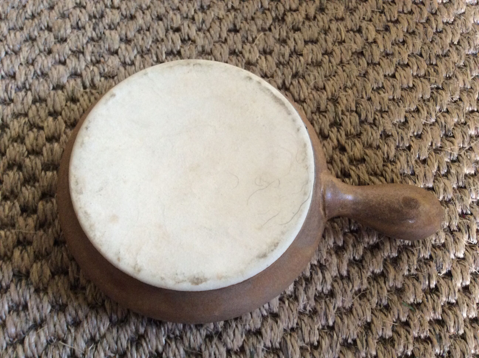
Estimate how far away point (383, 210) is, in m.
0.238
